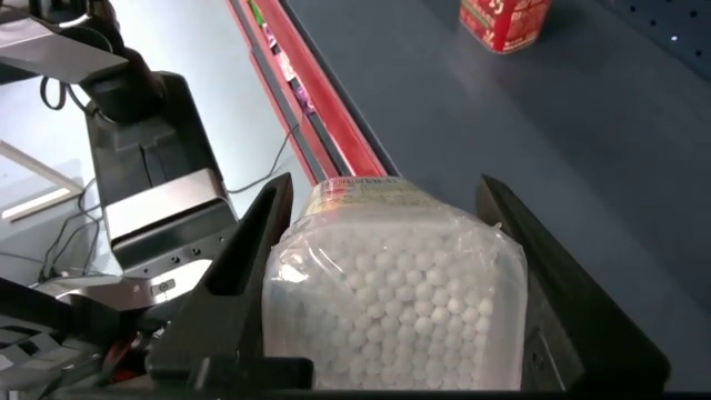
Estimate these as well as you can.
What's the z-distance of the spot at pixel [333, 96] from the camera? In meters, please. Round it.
Its depth is about 0.37 m.
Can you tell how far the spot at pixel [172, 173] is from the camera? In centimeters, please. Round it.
I'd estimate 48 cm.
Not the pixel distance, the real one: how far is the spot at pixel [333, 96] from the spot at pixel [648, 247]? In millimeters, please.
Around 297 mm, point to point.
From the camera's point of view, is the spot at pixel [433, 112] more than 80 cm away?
nope
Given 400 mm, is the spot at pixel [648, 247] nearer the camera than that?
yep
